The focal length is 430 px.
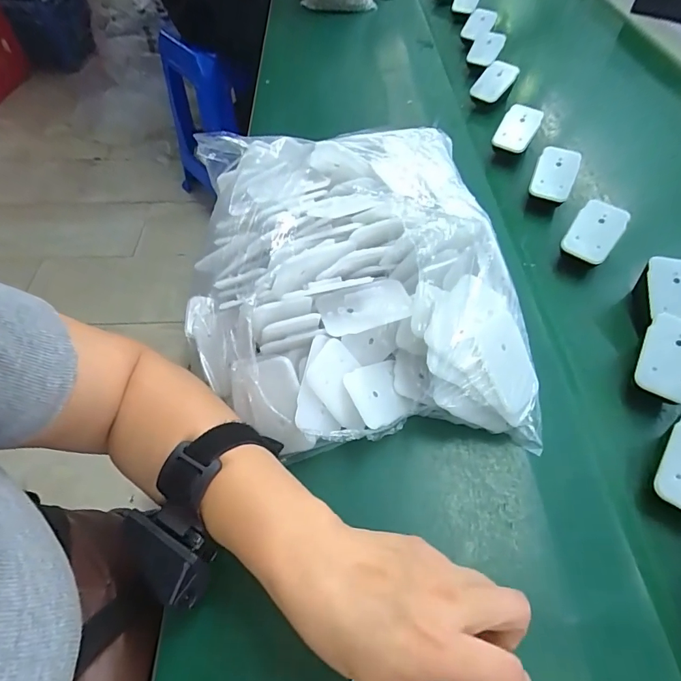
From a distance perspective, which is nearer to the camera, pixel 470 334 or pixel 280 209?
pixel 470 334

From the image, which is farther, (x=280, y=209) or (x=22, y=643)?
(x=280, y=209)

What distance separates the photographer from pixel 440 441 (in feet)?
1.06

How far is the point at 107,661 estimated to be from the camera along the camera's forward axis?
0.892 ft

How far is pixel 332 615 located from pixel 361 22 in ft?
3.00

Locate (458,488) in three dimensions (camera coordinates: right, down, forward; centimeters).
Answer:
(8.4, 10.5, 30.3)

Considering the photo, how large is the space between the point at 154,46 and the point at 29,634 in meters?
1.85

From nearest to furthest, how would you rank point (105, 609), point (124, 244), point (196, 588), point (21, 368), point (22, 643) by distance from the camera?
point (22, 643) < point (21, 368) < point (196, 588) < point (105, 609) < point (124, 244)

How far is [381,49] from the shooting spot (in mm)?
737

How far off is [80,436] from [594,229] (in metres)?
0.47

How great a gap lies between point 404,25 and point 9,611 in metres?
0.85

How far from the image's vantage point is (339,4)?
73.5cm

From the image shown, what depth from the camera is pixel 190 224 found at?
4.819 ft

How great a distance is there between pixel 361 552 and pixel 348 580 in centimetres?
1.6

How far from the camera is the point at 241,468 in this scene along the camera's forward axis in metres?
0.26

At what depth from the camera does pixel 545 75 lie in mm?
1134

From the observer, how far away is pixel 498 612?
217 mm

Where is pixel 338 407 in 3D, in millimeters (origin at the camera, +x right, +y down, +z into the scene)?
(-1, 47, 302)

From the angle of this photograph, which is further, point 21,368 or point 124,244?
point 124,244

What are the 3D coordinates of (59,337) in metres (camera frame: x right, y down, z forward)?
(-0.157, -0.002, 0.239)

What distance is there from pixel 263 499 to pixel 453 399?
146mm

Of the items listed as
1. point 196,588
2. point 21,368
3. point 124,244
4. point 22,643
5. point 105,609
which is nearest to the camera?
point 22,643

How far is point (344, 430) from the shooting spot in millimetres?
298
